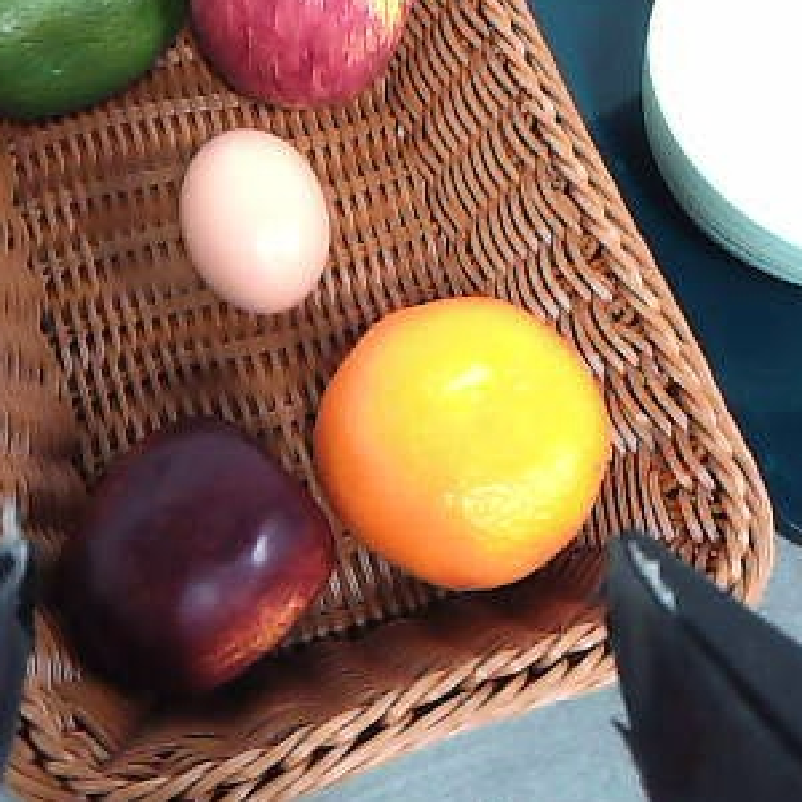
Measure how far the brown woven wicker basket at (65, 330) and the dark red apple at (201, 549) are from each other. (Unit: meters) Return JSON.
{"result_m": 0.11}
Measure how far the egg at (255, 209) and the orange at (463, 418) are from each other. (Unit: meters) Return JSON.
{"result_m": 0.09}
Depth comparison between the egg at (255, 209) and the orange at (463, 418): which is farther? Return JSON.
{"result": "egg"}
